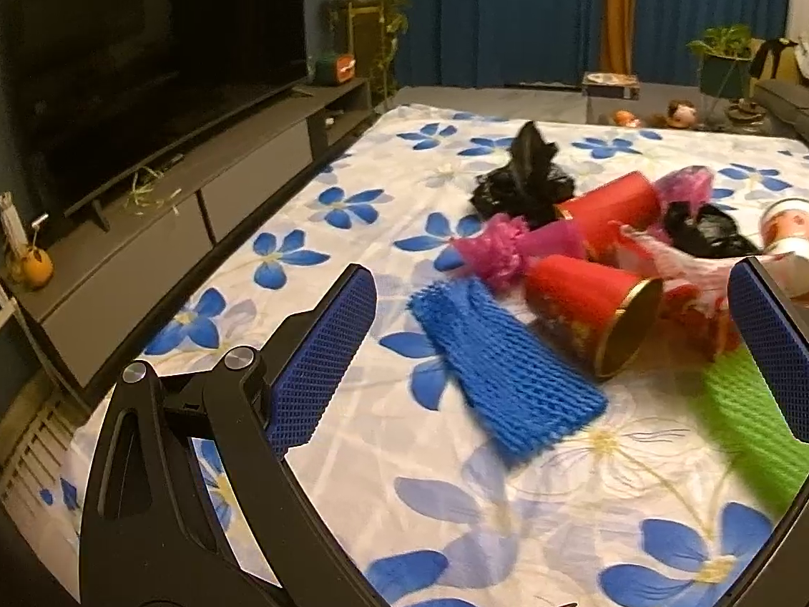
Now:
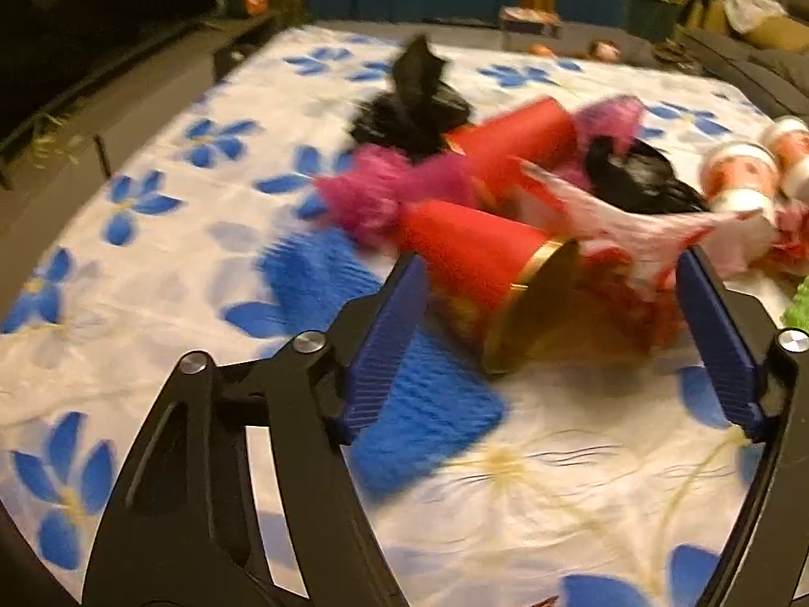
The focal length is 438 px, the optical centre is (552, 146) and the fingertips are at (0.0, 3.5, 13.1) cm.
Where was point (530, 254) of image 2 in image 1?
[627, 291]
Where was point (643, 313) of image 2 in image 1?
[707, 330]
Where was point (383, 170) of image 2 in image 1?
[509, 232]
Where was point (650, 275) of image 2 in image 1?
[710, 300]
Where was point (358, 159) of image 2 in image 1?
[490, 225]
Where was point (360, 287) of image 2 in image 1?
[496, 319]
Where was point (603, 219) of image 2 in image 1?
[680, 264]
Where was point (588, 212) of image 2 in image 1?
[669, 260]
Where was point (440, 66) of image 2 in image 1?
[552, 150]
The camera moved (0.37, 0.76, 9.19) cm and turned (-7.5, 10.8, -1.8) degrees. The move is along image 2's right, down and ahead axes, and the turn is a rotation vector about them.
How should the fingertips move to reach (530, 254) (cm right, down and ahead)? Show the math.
In image 1: (627, 291)
Lens distortion: too large to triangulate
Depth by eye ≈ 20.8 cm
Right of the camera = (x − centre x) × depth / focal length = (530 − 552) × 20.8 / 438 = -1.0 cm
Down from the camera = (y − centre y) × depth / focal length = (254 − 146) × 20.8 / 438 = 5.1 cm
From the fingertips = (right, down, depth) − fingertips = (-1.0, 5.1, 20.8) − (0.0, 3.5, 13.1) = (-1.0, 1.6, 7.7) cm
Is that point where the fingertips would close? no
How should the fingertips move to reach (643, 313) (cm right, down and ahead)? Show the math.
In image 1: (707, 330)
Lens distortion: too large to triangulate
Depth by eye ≈ 21.0 cm
Right of the camera ≈ 4.7 cm
Down from the camera ≈ 8.6 cm
From the fingertips = (right, down, depth) − fingertips = (4.7, 8.6, 21.0) − (0.0, 3.5, 13.1) = (4.7, 5.1, 7.9) cm
Is that point where the fingertips would close? no
